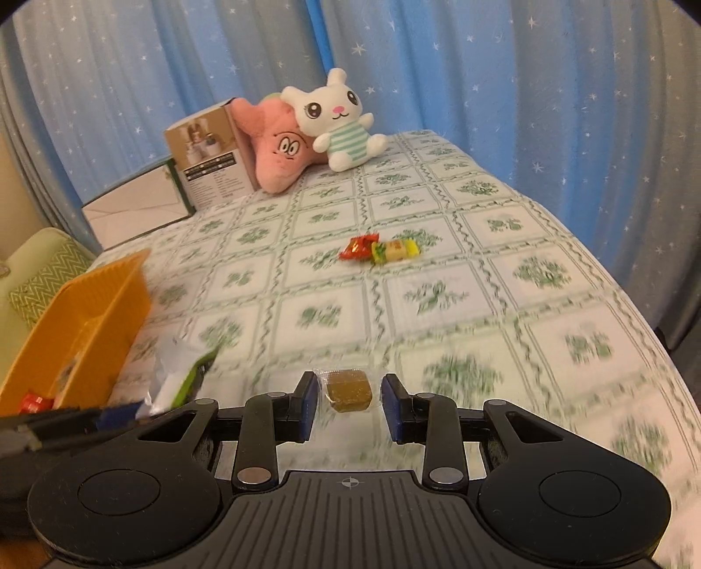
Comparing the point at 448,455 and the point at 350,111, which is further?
the point at 350,111

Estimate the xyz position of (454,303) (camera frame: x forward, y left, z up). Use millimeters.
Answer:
(259, -86, -1)

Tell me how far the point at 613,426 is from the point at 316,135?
21.92 inches

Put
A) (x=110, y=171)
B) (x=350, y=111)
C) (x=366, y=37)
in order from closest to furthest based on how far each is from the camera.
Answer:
(x=350, y=111) < (x=366, y=37) < (x=110, y=171)

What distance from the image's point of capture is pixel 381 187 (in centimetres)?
45.3

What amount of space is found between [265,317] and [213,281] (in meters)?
0.120

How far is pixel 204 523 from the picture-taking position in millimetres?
42

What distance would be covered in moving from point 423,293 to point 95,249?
1576mm

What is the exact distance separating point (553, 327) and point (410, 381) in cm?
11.8

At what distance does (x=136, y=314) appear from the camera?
334 millimetres

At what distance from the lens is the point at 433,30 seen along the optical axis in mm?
532

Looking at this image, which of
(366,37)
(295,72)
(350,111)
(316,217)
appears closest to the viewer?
(316,217)

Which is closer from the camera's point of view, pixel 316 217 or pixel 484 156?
pixel 316 217

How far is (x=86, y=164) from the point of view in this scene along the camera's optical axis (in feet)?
3.030

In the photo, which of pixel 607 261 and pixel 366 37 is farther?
pixel 607 261

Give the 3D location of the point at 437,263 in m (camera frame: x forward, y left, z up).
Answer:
(0.303, -0.084, 0.038)

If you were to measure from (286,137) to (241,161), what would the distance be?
0.308 feet

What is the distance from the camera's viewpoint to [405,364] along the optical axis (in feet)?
0.749

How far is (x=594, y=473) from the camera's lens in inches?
1.86

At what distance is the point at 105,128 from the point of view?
79.6 cm

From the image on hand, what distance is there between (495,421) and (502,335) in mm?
165

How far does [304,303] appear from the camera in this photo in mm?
304

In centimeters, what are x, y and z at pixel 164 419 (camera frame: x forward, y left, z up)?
(7.5, 5.0, -3.1)
